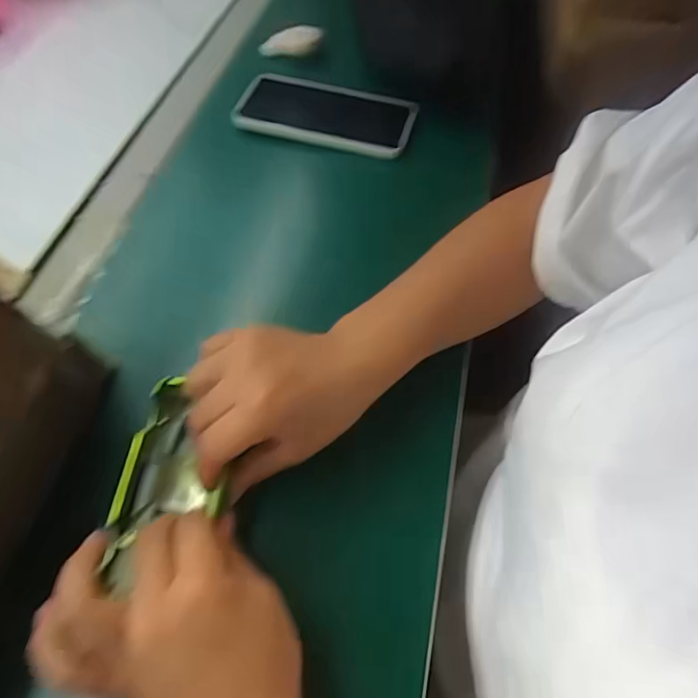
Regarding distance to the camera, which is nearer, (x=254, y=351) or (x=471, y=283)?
(x=254, y=351)

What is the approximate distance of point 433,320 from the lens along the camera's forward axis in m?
0.343

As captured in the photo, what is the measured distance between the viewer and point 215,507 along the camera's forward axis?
0.915 feet

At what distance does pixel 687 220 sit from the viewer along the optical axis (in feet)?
0.757

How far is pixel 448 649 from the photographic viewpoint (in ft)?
1.104

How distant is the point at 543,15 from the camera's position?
86.5 centimetres

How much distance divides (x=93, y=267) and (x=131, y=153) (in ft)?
0.489

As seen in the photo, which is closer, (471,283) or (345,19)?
(471,283)

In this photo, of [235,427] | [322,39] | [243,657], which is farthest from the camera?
[322,39]

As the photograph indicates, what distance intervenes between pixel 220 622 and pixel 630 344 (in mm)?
216

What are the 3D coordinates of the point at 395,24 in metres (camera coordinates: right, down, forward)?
(0.062, -0.429, 0.657)

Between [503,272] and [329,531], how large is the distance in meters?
0.207

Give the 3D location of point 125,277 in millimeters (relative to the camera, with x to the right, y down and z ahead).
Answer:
(-261, -83, 581)

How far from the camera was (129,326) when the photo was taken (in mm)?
630

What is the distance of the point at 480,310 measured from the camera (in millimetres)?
349

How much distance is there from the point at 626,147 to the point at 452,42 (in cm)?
58.8

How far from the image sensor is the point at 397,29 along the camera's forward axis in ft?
2.217

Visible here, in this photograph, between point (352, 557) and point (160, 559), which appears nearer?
point (160, 559)

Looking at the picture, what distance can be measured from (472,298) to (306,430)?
0.150m

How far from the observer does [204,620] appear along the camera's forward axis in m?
0.219

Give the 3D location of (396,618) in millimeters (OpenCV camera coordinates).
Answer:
(29, 163, 301)

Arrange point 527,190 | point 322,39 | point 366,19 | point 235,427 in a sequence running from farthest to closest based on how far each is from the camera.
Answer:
point 366,19 > point 322,39 > point 527,190 > point 235,427

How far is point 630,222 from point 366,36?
1.920 feet
